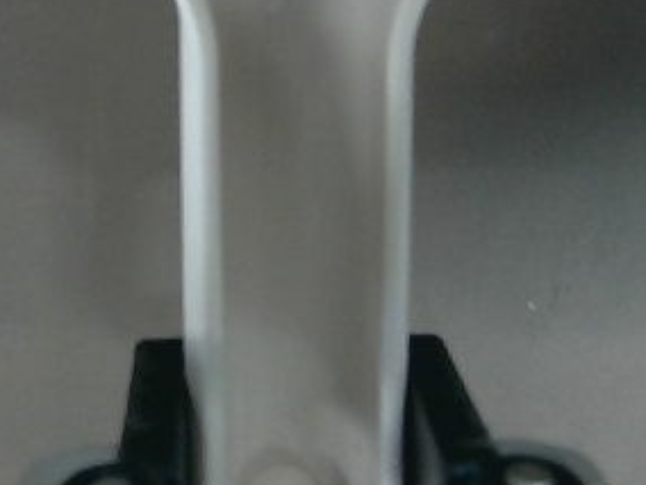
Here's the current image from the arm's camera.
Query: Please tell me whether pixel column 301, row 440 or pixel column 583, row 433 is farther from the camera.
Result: pixel column 583, row 433
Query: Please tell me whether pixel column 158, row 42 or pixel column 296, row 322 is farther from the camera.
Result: pixel column 158, row 42
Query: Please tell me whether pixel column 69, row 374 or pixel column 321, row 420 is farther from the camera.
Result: pixel column 69, row 374
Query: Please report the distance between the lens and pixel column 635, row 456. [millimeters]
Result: 265
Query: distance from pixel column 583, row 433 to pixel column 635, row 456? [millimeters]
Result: 15
